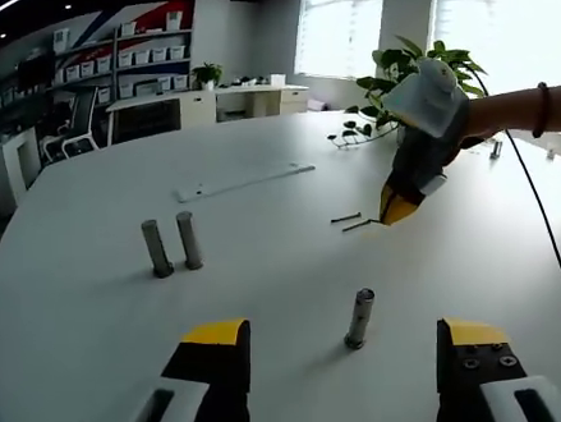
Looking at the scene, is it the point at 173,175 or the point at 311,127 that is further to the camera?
the point at 311,127

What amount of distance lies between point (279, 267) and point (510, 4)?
9.075 ft

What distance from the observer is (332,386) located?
17.7 centimetres

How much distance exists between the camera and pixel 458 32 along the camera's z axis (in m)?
1.72

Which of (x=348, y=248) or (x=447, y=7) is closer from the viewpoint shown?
(x=348, y=248)

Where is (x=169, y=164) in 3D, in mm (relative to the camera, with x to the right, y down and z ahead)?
(-275, -109, 615)

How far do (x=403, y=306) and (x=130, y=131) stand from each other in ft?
15.30

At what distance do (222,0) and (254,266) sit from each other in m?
6.01

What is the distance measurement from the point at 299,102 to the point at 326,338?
11.171 ft

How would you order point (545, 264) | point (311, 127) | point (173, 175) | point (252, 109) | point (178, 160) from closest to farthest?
point (545, 264) < point (173, 175) < point (178, 160) < point (311, 127) < point (252, 109)

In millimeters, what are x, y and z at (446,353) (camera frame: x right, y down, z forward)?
(57, 53, 74)

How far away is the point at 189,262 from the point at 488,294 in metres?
0.35

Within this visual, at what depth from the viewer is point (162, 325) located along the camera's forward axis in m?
0.23

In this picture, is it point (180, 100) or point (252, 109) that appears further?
point (252, 109)

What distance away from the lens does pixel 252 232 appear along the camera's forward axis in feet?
1.22

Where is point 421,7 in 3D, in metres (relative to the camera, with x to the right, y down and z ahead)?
(1.292, -2.095, 1.885)

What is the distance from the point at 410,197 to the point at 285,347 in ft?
0.70

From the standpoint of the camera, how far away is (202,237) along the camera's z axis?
358 millimetres

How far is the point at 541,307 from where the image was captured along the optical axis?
0.639 feet

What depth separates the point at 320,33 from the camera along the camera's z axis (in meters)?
3.40

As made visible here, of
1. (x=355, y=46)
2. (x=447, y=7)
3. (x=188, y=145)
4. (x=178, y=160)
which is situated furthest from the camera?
(x=355, y=46)

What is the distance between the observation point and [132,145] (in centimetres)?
80.1

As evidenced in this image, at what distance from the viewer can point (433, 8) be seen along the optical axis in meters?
1.79
